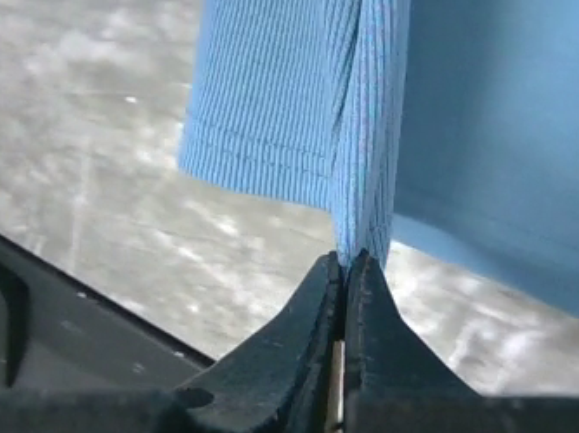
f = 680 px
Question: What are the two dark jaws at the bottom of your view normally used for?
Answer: They are used for gripping and holding objects.

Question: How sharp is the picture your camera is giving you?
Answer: Rather soft and slightly blurry

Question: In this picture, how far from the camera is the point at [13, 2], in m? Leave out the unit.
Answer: 0.238

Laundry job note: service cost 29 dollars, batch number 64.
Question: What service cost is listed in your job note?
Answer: 29 dollars

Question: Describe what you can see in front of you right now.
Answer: Dark gripper fingers are pinching a piece of light blue ribbed fabric, which hangs down from the top of the view. Behind it is a mottled grey and off-white surface, with a smoother blue area on the right. A dark, straight-edged object fills the lower left corner.

